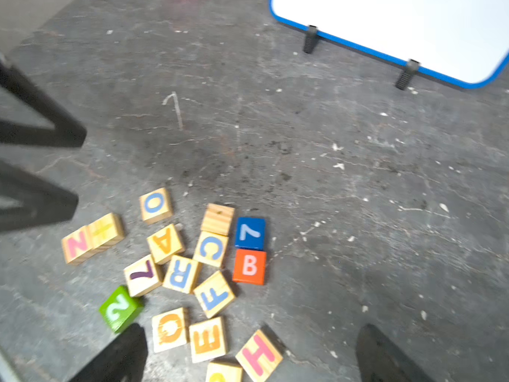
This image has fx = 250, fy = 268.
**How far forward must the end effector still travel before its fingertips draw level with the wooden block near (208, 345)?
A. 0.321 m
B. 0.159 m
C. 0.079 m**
C.

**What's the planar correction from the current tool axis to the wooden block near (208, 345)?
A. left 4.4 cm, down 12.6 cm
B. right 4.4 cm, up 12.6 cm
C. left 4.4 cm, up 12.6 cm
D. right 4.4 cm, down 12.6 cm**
A.

